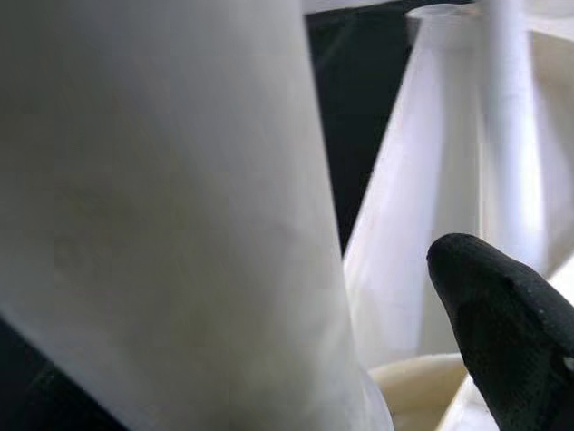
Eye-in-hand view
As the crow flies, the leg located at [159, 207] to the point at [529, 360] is 7.6 centimeters.
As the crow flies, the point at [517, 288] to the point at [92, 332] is 7.9 centimeters.
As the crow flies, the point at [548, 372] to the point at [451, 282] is 2.8 centimeters.
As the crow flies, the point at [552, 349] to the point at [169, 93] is 9.2 centimeters.
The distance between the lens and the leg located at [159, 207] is 8.1 centimeters.
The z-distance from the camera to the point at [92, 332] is 6.8 centimeters.
